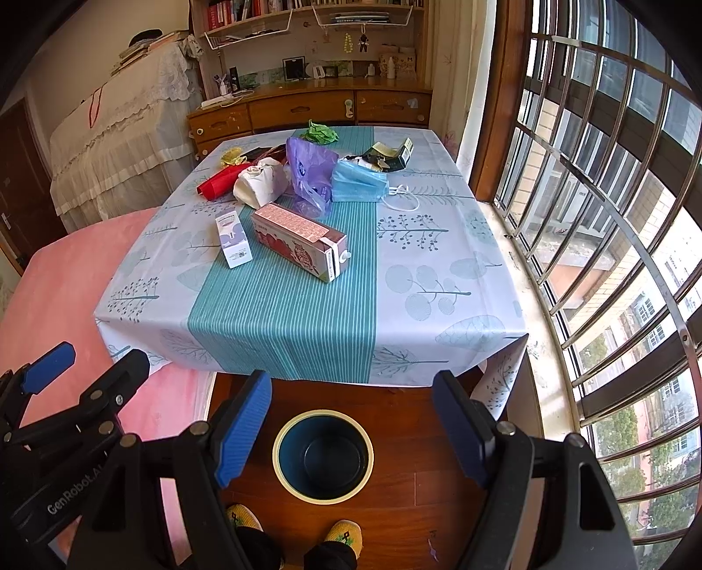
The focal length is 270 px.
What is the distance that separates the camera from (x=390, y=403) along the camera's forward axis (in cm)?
85.8

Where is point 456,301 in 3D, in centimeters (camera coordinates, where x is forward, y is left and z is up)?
(29.9, -12.2, 0.1)

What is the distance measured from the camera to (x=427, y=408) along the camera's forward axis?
0.842 meters

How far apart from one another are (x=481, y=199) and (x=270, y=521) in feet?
4.851

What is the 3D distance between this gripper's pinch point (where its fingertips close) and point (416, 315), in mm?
175

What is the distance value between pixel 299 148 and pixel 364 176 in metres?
0.121

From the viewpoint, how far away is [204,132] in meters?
0.998

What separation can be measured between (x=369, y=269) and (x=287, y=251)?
0.104 metres

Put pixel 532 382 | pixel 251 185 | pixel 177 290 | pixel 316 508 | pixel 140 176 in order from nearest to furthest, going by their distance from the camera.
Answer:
pixel 177 290, pixel 251 185, pixel 532 382, pixel 316 508, pixel 140 176

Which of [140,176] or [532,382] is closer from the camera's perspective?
[532,382]

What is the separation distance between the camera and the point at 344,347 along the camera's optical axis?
29.6 cm

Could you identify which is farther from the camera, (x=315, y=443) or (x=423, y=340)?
(x=315, y=443)

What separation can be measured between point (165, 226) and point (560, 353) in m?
1.019

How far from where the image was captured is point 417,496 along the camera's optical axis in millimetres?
668

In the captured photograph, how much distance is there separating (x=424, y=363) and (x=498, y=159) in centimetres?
97.8

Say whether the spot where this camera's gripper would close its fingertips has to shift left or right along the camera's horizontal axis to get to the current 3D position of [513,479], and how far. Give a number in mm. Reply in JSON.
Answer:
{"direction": "right", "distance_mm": 41}

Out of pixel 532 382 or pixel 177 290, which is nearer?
pixel 177 290

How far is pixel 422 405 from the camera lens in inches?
33.40

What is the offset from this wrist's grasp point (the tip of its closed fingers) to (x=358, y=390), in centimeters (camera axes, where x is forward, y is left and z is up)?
(76.1, -2.2, -26.6)

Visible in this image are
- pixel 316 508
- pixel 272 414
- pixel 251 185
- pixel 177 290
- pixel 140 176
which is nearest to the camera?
pixel 177 290

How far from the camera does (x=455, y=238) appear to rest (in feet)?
1.184

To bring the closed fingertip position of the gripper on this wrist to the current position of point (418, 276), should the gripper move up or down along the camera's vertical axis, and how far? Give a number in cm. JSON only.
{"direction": "up", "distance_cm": 6.7}

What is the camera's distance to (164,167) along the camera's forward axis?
1025mm

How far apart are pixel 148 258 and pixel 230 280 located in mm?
202

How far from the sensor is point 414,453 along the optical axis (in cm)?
75.6

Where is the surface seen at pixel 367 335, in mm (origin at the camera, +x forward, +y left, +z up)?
(280, -17, -35)

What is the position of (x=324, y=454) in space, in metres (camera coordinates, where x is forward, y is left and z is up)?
(0.765, 0.090, -0.494)
